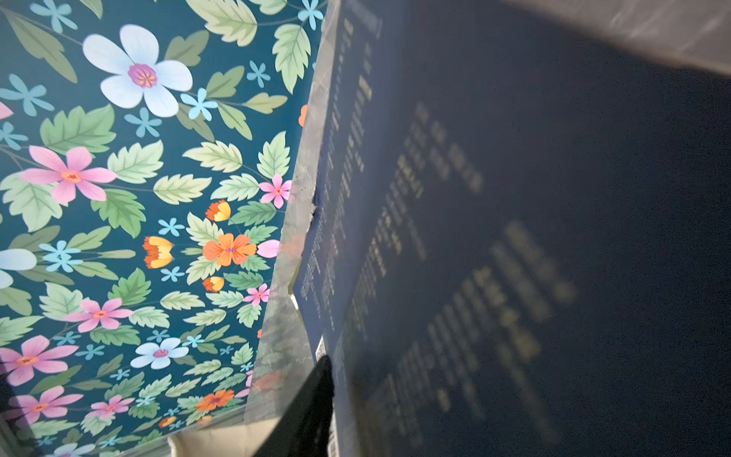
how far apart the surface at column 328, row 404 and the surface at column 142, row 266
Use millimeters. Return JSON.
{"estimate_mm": 455}
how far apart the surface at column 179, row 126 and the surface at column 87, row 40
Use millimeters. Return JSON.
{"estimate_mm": 92}
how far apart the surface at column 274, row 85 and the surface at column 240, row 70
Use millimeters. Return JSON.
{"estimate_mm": 41}
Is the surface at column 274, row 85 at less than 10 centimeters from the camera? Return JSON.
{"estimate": false}
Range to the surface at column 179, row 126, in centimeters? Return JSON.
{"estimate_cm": 31.2}
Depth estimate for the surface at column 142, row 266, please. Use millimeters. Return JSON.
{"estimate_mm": 391}
